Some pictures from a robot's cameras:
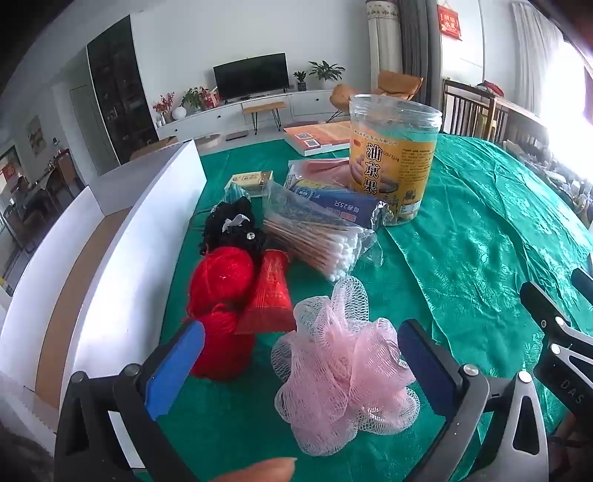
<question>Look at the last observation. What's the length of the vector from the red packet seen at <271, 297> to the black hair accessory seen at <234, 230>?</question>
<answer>10.0 cm</answer>
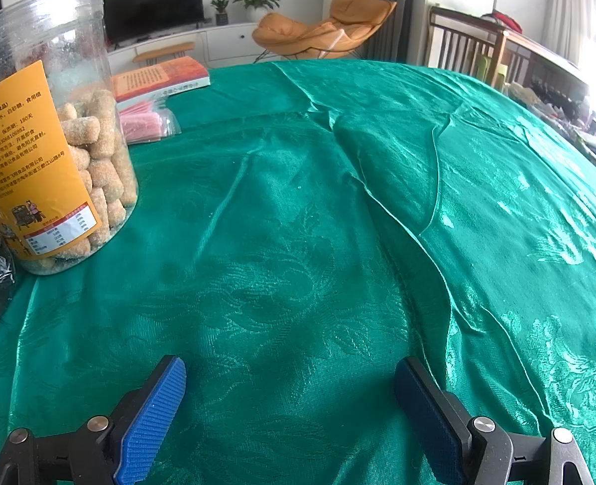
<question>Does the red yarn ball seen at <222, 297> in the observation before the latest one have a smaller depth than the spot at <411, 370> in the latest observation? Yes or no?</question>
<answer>no</answer>
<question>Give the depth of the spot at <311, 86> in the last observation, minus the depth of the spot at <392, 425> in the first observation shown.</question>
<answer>24.4 cm</answer>
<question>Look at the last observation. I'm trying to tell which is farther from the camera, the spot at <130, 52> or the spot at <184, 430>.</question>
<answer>the spot at <130, 52></answer>
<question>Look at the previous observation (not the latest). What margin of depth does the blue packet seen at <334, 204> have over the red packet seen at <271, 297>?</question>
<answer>7.1 cm</answer>
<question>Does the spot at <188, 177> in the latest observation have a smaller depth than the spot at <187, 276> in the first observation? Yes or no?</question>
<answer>yes</answer>
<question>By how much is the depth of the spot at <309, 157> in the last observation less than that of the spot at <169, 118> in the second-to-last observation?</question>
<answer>201.6 cm</answer>
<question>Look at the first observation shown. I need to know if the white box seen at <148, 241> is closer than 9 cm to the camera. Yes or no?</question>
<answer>no</answer>
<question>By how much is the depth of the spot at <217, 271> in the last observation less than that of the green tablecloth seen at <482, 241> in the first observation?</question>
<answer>9.8 cm</answer>
